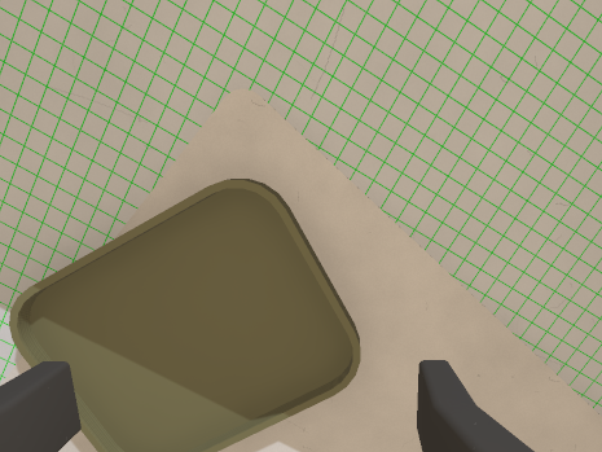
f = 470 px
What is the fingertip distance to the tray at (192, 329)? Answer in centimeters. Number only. 12.9
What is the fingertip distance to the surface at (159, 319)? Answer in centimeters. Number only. 13.6
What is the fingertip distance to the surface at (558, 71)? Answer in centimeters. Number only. 19.7
